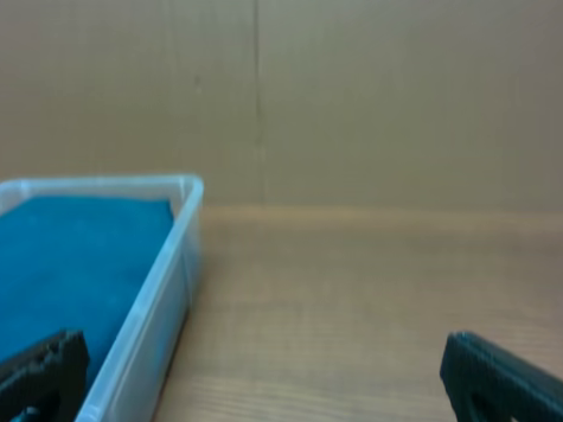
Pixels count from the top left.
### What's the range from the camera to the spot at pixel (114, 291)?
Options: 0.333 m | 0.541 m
0.333 m

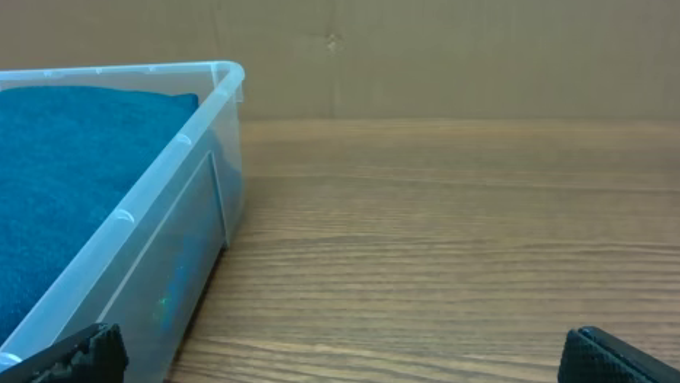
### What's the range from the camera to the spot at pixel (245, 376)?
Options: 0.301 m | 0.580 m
0.301 m

